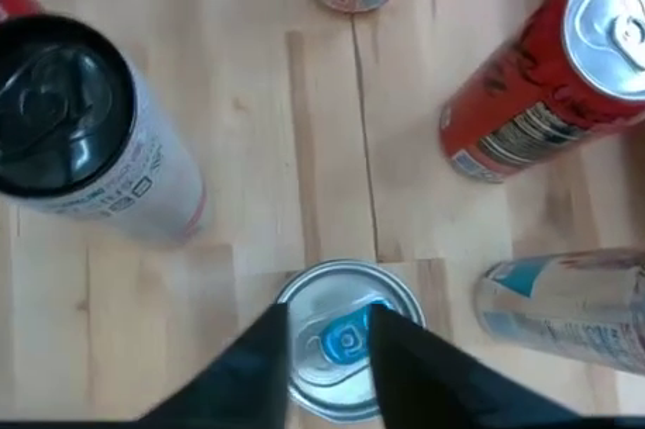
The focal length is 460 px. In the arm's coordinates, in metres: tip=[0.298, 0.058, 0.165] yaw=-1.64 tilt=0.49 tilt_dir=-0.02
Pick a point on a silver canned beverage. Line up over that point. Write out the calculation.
Silver canned beverage: pixel (331, 294)
Where the gripper would land: (331, 321)
Gap right in the image ≈ 0.000 m
Gap up in the image ≈ 0.009 m
Image right, in the arm's axes = (cos(yaw), sin(yaw)) = (cos(-1.64), sin(-1.64)) = (-0.069, -0.998)
Image up, in the arm's axes = (-sin(yaw), cos(yaw)) = (0.998, -0.069)
Move = gap right × image right + gap up × image up = 0.000 × (-0.069, -0.998) + 0.009 × (0.998, -0.069) = (0.009, -0.001) m
New position = tip + move = (0.298, 0.058) + (0.009, -0.001) = (0.307, 0.057) m
Length of the move = √(0.009² + (-0.001)²) = 0.009 m
Lined up before moving (within 0.02 m)? 0.009 < 0.02, so yes
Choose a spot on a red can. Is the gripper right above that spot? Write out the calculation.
Red can: pixel (575, 79)
Where the gripper would land: (331, 321)
Gap right in the image ≈ 0.094 m
Gap up in the image ≈ 0.091 m
Image right, in the arm's axes = (cos(yaw), sin(yaw)) = (cos(-1.64), sin(-1.64)) = (-0.069, -0.998)
Image up, in the arm's axes = (-sin(yaw), cos(yaw)) = (0.998, -0.069)
Move = gap right × image right + gap up × image up = 0.094 × (-0.069, -0.998) + 0.091 × (0.998, -0.069) = (0.084, -0.100) m
New position = tip + move = (0.298, 0.058) + (0.084, -0.100) = (0.382, -0.042) m
Length of the move = √(0.084² + (-0.100)²) = 0.131 m
Lined up (within 0.02 m)? 0.131 ≥ 0.02, so no
